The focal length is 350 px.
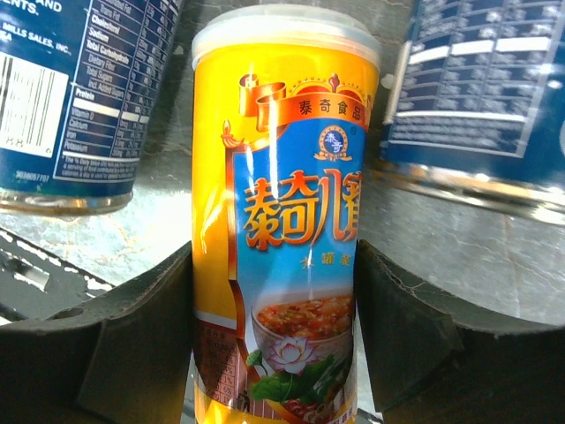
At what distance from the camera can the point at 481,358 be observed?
53 millimetres

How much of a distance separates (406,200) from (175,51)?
0.422 ft

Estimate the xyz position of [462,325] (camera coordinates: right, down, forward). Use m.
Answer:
(0.032, 0.020, 0.062)

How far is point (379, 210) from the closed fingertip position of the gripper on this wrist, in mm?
52

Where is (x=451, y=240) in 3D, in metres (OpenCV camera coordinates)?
(0.079, 0.013, 0.159)

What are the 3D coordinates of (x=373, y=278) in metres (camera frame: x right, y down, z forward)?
(0.030, 0.022, 0.114)

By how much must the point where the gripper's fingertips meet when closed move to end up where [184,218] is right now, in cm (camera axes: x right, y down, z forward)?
(-4.7, -1.4, 2.3)

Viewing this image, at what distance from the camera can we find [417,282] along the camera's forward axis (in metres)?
0.098

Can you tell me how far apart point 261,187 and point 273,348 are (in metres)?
0.046

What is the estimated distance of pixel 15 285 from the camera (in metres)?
0.190

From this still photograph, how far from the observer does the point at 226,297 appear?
4.00 inches

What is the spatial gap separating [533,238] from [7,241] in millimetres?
267

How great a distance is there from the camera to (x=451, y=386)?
0.065m

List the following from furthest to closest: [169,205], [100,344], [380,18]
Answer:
1. [169,205]
2. [380,18]
3. [100,344]

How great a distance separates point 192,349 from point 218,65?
0.096 metres

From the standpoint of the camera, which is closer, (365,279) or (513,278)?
(365,279)

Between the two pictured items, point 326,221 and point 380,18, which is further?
point 380,18

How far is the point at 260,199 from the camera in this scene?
9.6 cm

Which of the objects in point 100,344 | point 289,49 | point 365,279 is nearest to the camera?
point 100,344

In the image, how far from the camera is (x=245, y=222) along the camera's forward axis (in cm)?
9.8

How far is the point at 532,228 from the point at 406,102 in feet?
0.338

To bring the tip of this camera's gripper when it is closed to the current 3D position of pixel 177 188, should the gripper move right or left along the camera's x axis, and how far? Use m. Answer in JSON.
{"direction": "left", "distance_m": 0.051}

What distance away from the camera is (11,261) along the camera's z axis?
0.620ft

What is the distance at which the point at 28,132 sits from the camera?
9.6cm

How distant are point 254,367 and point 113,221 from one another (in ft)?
0.390

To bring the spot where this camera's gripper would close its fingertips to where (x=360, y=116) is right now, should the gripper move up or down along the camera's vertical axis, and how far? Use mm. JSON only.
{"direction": "up", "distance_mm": 46}

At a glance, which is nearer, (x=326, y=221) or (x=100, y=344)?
(x=100, y=344)
